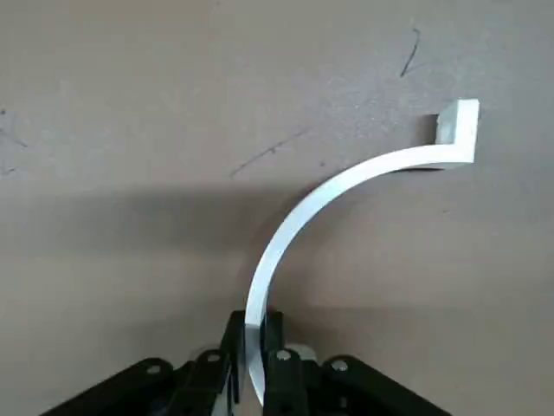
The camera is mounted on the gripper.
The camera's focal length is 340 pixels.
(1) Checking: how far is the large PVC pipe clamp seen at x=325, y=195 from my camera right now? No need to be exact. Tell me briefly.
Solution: About 0.14 meters from the camera.
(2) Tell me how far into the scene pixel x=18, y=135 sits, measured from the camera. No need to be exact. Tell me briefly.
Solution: That's 0.16 meters.
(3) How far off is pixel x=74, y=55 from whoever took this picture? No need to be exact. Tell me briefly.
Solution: The depth is 0.15 meters.
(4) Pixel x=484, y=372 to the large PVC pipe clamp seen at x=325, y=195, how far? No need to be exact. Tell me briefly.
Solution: Somewhere around 0.11 meters.
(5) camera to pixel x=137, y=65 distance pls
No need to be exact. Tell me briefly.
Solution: About 0.15 meters from the camera.
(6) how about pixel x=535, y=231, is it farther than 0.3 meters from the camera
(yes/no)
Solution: No.
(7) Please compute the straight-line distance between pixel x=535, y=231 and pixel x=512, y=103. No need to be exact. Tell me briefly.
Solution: That's roughly 0.06 meters.
